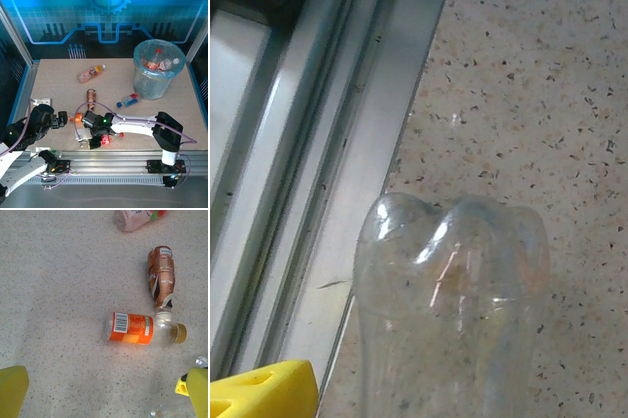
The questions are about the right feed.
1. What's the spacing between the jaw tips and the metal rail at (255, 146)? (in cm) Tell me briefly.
Estimated at 12.6 centimeters.
